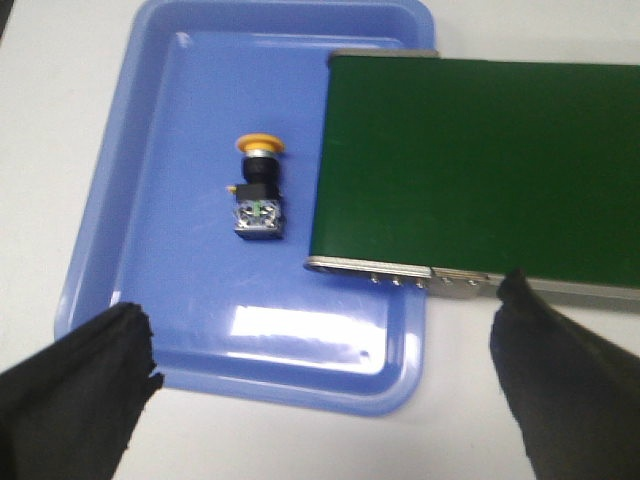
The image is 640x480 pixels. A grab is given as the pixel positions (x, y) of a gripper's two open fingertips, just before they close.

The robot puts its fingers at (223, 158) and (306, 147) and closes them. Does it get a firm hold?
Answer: Yes

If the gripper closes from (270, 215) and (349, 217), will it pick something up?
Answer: No

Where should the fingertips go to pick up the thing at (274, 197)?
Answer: [[223, 195], [297, 192]]

